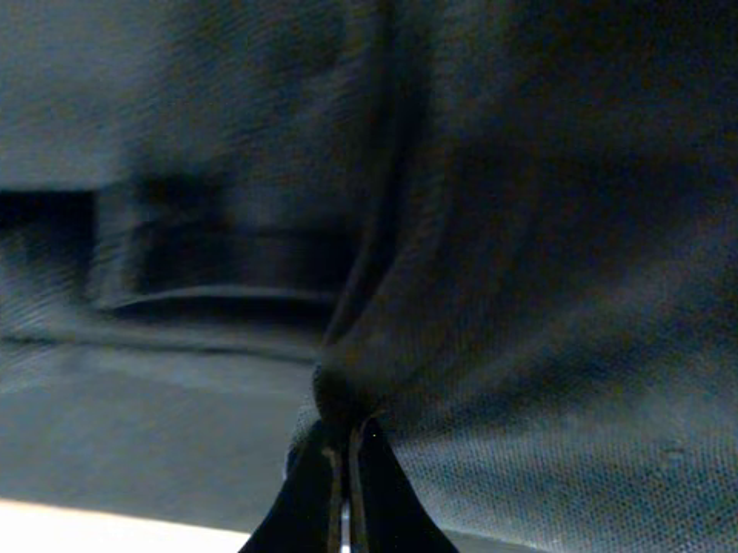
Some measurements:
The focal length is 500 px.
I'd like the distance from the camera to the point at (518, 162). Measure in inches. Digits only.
3.6

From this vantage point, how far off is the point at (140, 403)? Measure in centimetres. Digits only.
11.9

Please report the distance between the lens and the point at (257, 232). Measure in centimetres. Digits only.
9.9

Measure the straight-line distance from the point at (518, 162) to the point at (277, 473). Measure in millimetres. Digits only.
92

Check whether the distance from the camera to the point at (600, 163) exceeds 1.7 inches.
Yes

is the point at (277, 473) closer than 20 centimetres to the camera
Yes

